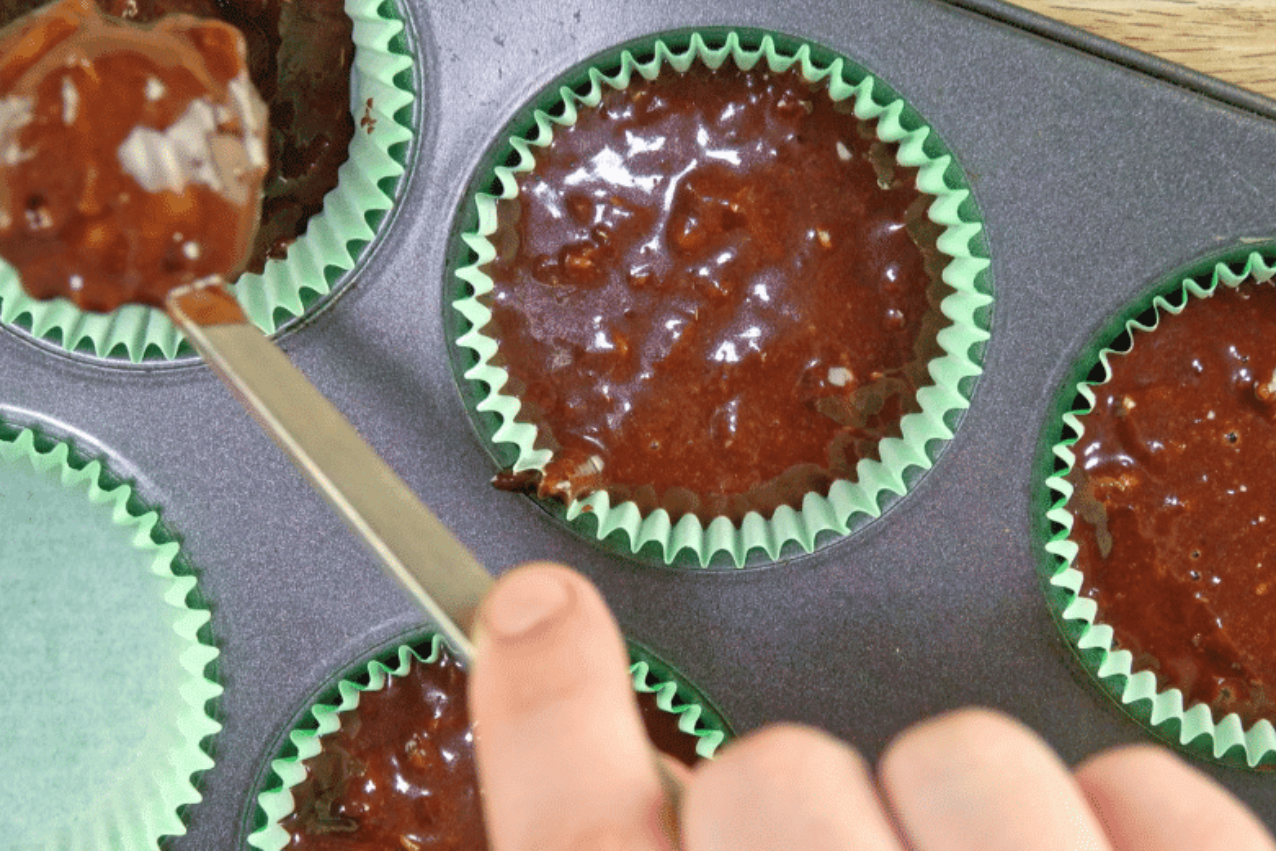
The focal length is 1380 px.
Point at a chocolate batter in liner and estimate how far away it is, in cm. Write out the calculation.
Location: (770, 463)
Opposite edges: (499, 484), (941, 147)
Size in the image = √((941 - 499)² + (484 - 147)²) = 556 px
Real size ≈ 7.9 cm
Distance = focal length · real size / size in the image = 1380 · 7.9 / 556 = 19.6 cm
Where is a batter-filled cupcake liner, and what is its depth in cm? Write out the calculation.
Location: (950, 311)
Opposite edges: (463, 221), (974, 381)
Size in the image = √((974 - 463)² + (381 - 221)²) = 535 px
Real size ≈ 7.5 cm
Distance = focal length · real size / size in the image = 1380 · 7.5 / 535 = 19.3 cm
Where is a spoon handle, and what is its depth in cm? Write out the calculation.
Location: (352, 477)
Opposite edges: (182, 293), (678, 830)
Size in the image = √((678 - 182)² + (830 - 293)²) = 731 px
Real size ≈ 7.3 cm
Distance = focal length · real size / size in the image = 1380 · 7.3 / 731 = 13.8 cm
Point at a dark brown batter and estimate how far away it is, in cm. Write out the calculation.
Location: (711, 293)
Opposite edges: (608, 490), (822, 89)
Size in the image = √((822 - 608)² + (490 - 89)²) = 455 px
Real size ≈ 6.4 cm
Distance = focal length · real size / size in the image = 1380 · 6.4 / 455 = 19.4 cm
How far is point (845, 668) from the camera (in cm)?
20.4
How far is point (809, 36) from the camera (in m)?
0.197
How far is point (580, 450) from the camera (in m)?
0.196
